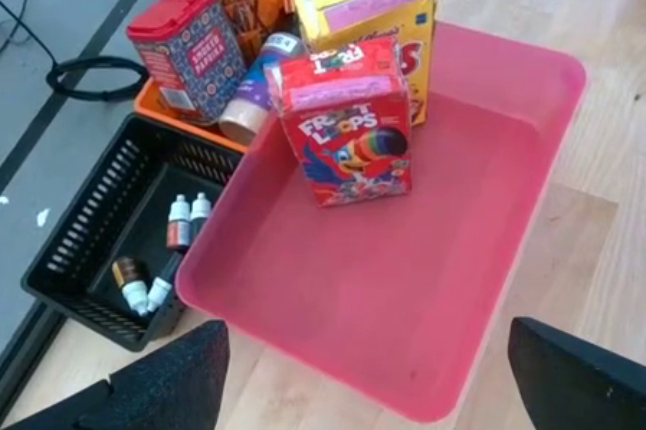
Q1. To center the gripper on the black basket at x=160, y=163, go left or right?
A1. That's left.

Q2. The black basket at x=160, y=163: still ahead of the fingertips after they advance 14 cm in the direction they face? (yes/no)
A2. Yes.

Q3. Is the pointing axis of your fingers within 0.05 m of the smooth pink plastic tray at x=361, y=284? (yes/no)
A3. No.

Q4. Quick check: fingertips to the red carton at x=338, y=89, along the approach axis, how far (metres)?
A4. Still 0.166 m.

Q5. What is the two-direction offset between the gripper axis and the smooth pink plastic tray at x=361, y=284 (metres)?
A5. You'd move 0.018 m right and 0.083 m down.

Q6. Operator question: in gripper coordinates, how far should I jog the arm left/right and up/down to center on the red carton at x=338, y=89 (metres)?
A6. Move the gripper 0.002 m left and 0.053 m up.

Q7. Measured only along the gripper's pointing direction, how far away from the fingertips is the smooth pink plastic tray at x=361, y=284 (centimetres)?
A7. 21.9 cm more.

